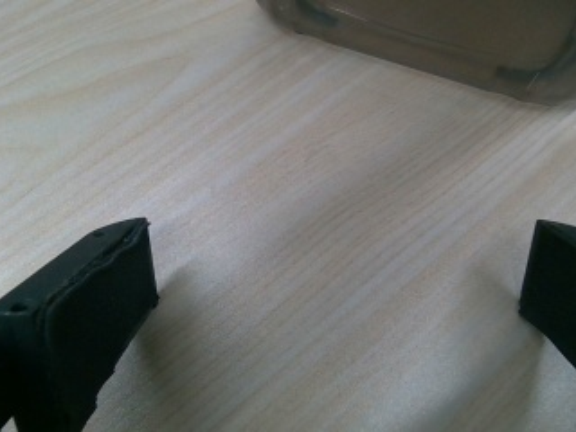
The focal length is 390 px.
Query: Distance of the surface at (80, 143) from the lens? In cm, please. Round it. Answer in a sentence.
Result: From the look of it, the surface at (80, 143) is 12 centimetres from the camera.
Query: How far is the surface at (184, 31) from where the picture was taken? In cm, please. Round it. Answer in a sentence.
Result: The depth of the surface at (184, 31) is 14 centimetres.
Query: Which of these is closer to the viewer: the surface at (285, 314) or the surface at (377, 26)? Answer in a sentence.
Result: For the surface at (285, 314) versus the surface at (377, 26), closer to the camera is the surface at (285, 314).
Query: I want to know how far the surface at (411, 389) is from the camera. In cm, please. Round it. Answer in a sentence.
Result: The camera depth at the surface at (411, 389) is 9 centimetres.
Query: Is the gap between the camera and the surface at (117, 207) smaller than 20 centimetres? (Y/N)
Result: Y
